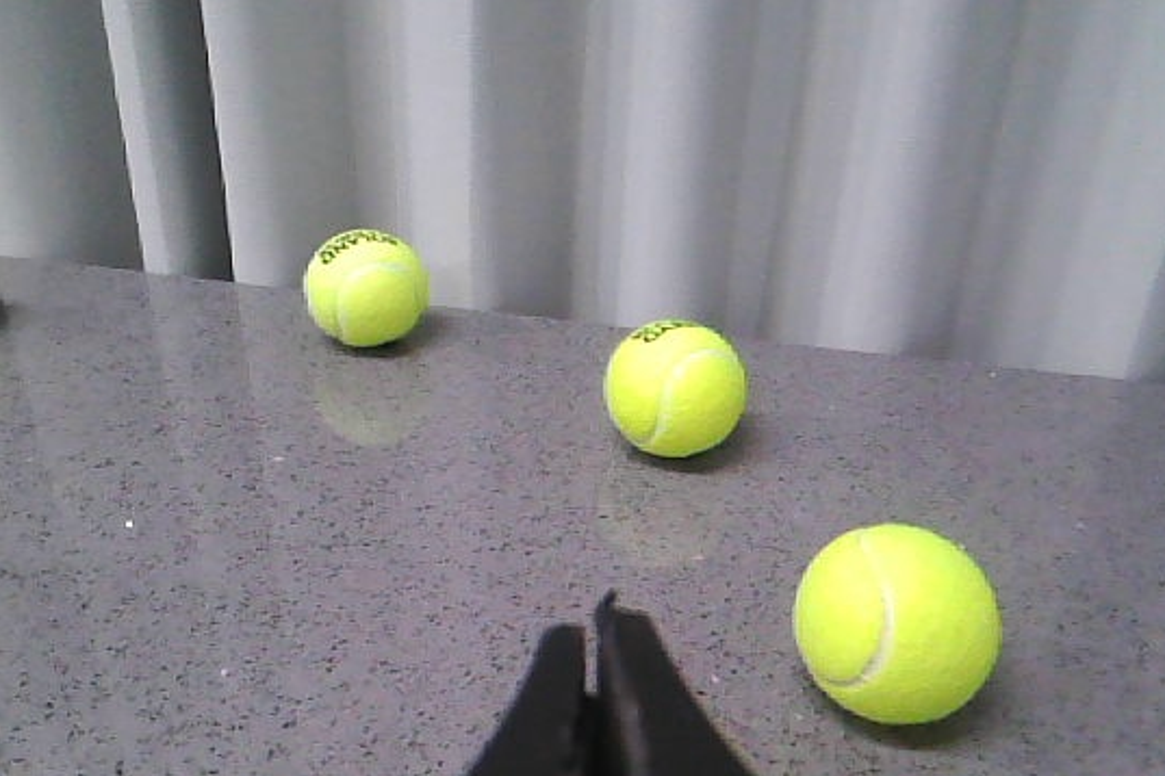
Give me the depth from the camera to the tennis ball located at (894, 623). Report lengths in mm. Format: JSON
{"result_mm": 344}
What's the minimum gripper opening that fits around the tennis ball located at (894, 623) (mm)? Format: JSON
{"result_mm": 67}
